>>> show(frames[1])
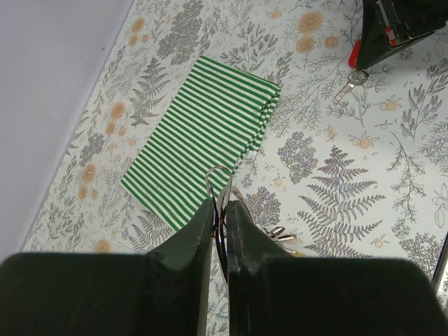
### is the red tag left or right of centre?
right

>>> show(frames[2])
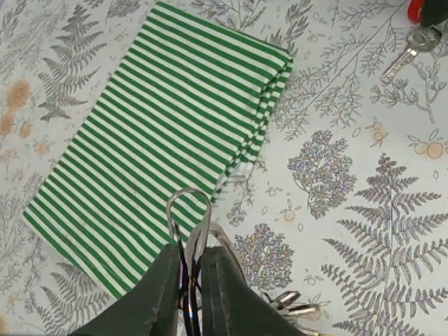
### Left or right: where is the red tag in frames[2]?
right

